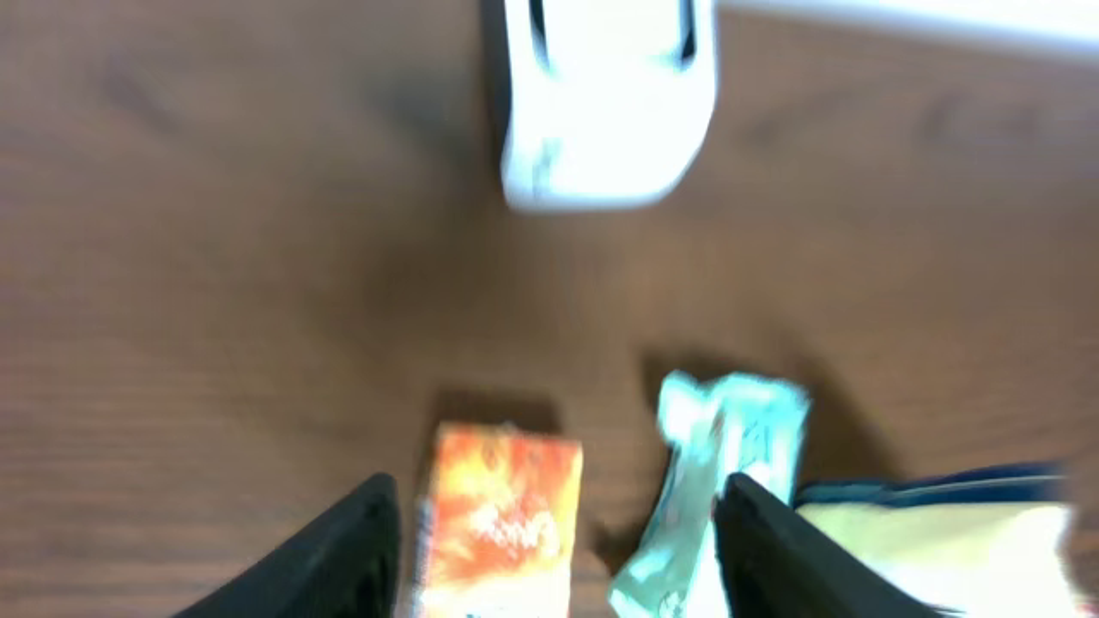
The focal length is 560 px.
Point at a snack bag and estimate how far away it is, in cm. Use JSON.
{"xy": [502, 503], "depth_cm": 19.1}
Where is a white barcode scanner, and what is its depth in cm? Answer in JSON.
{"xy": [601, 66], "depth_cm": 21.0}
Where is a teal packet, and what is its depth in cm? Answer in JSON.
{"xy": [730, 421], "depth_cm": 21.8}
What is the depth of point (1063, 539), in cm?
29.6
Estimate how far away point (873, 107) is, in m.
0.349
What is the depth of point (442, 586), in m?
0.180
